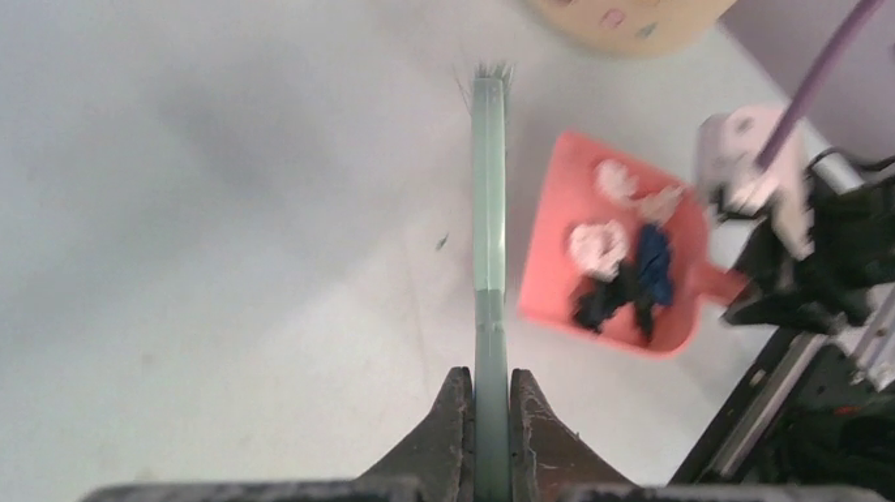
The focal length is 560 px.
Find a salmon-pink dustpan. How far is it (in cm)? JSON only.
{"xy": [574, 205], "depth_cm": 42.1}
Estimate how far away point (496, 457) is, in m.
0.090
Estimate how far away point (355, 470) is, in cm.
36.5
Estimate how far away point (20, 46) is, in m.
0.351
